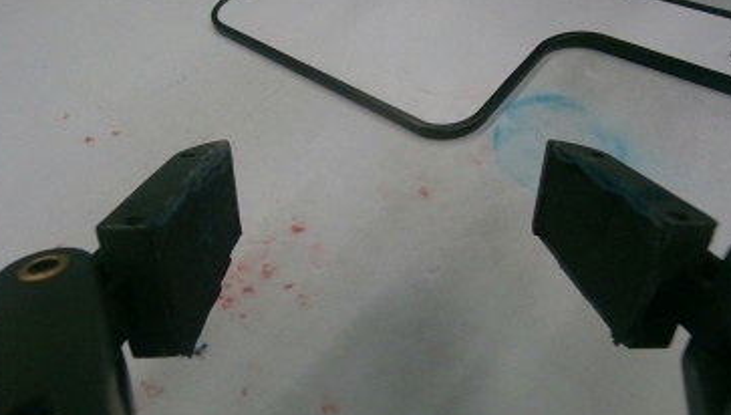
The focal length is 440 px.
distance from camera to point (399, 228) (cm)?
The depth is 15 centimetres.
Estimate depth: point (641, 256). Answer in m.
Around 0.08 metres.
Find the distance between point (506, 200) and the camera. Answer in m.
The camera is 0.15 metres from point (506, 200).
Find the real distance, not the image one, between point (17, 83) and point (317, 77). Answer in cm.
Approximately 16 centimetres.
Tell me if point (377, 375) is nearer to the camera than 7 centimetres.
No.
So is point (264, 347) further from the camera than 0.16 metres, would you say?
No.
